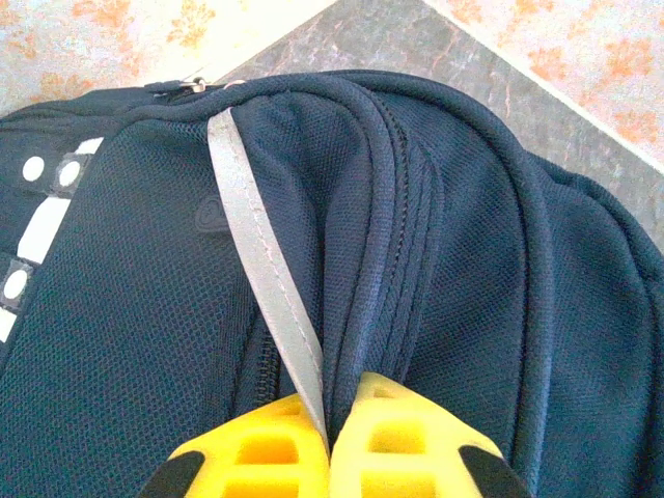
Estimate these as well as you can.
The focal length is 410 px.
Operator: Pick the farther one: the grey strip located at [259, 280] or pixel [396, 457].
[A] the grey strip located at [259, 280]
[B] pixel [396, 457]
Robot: [A] the grey strip located at [259, 280]
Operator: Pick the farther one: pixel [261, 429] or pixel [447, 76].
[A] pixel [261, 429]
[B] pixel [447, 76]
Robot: [B] pixel [447, 76]
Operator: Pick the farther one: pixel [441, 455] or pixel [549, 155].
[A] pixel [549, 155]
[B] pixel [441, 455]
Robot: [A] pixel [549, 155]
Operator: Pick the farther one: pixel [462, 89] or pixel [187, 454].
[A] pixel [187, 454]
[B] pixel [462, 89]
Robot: [B] pixel [462, 89]
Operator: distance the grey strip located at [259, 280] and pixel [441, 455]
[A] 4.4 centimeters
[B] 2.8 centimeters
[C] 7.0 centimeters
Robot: [A] 4.4 centimeters
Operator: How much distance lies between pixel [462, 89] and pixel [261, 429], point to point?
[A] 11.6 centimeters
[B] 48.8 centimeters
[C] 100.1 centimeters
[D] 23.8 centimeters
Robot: [B] 48.8 centimeters
